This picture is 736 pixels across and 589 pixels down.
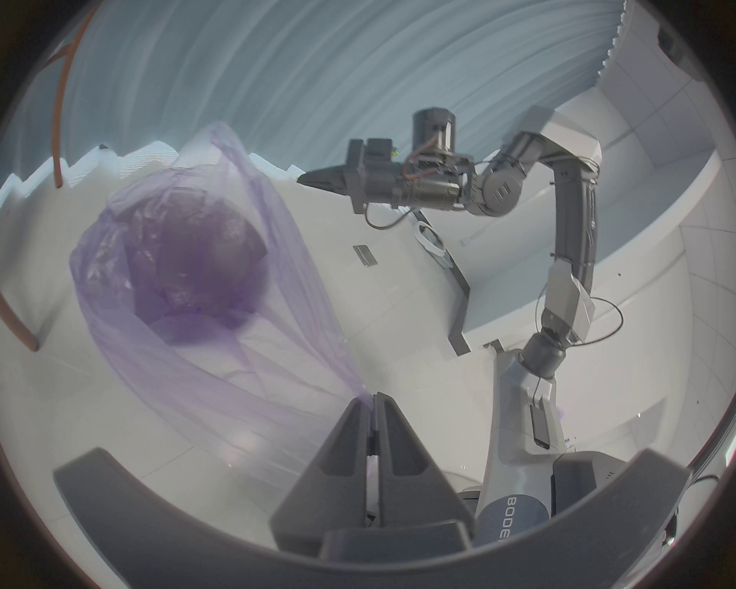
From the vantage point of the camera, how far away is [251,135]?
0.513 meters

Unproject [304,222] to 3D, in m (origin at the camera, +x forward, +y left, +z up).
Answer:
(0.740, 0.252, 0.287)

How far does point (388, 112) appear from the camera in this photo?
0.736 m

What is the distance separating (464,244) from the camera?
73.99 inches

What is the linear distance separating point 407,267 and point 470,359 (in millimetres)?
770

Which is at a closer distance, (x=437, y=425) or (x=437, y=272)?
(x=437, y=425)

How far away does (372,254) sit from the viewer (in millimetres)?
991

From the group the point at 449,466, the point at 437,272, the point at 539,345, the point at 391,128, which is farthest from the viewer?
the point at 437,272

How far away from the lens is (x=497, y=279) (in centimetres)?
165.6

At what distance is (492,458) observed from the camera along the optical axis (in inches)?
6.86

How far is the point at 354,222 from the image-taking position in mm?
1027

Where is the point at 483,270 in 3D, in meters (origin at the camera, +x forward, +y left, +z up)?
(1.849, -1.176, 0.256)

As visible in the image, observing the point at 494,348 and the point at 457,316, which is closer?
the point at 457,316

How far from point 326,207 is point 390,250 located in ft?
1.491

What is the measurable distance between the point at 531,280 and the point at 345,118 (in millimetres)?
1429

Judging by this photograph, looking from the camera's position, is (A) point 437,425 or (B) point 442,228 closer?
(A) point 437,425

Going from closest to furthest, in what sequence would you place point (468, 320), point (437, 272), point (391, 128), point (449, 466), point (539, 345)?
point (539, 345) → point (449, 466) → point (391, 128) → point (468, 320) → point (437, 272)

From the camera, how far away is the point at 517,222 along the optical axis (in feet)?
5.073

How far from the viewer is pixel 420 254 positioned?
1.541 m

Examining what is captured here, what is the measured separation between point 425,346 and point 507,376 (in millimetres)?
620

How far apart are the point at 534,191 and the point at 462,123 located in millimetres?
1027

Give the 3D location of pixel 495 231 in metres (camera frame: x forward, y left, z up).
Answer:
(1.678, -1.244, 0.625)

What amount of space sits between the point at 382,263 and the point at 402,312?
28.1 centimetres
